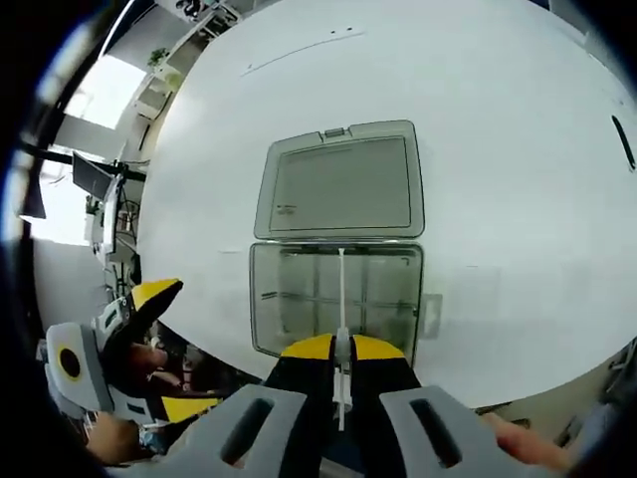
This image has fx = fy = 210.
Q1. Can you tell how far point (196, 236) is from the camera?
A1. About 0.310 meters from the camera.

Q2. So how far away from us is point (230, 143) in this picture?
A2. Point (230, 143) sits about 0.299 meters away.

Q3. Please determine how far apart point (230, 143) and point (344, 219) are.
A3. Close to 0.261 meters.

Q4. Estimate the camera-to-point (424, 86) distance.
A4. Depth: 0.192 meters.

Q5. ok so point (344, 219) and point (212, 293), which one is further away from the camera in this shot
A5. Point (212, 293), I'd say.

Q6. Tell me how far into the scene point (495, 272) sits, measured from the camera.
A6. About 0.159 meters from the camera.

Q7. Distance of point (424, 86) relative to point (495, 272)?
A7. 0.233 meters

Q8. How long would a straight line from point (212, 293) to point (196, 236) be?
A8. roughly 0.106 meters

